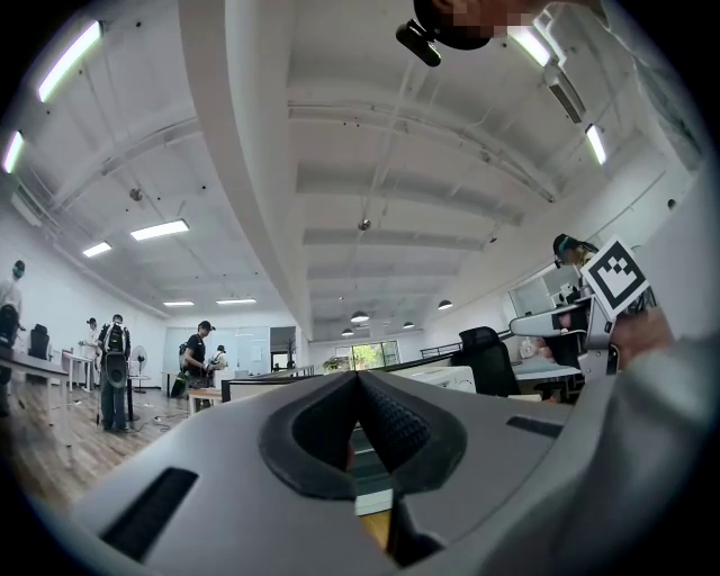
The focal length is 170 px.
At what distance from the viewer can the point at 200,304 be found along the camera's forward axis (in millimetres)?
4435

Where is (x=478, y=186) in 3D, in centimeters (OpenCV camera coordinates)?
(238.6, -197.3, 254.2)

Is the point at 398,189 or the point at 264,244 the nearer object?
the point at 264,244

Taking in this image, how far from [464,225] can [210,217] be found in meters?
5.583

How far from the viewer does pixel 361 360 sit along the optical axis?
223.59 inches

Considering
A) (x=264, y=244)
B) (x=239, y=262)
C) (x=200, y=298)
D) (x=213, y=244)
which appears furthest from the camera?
(x=200, y=298)

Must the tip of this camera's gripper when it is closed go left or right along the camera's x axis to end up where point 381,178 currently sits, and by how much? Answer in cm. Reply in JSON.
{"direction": "right", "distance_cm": 42.6}

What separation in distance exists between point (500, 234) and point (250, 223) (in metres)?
5.888

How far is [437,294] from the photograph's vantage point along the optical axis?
6.200m

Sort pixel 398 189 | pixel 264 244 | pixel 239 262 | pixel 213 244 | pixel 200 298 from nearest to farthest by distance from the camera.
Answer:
pixel 264 244, pixel 398 189, pixel 213 244, pixel 239 262, pixel 200 298

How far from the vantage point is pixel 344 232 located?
11.812ft

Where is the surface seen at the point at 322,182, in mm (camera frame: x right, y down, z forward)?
(-518, -1693, 2433)

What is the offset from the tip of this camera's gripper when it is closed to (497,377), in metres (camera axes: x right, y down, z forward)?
(1.043, 0.603, 0.831)

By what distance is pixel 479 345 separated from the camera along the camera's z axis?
1.047 meters

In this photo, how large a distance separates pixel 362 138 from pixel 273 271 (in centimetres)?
208.9

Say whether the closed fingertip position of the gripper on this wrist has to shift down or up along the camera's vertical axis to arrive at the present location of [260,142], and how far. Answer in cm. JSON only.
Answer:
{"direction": "up", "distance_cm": 109.9}

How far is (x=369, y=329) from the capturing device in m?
6.126

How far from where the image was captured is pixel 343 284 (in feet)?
17.237

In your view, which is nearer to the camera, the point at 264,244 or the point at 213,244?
the point at 264,244

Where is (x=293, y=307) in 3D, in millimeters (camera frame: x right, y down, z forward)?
(-1190, 375, 3152)

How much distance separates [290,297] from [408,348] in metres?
5.051

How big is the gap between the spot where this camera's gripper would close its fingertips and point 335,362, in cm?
38.2

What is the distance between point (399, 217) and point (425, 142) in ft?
5.261

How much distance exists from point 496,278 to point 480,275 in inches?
20.84

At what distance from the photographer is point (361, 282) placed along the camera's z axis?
529.5cm

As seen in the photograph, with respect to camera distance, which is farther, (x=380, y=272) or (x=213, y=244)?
(x=380, y=272)

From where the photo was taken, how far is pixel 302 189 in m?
2.368
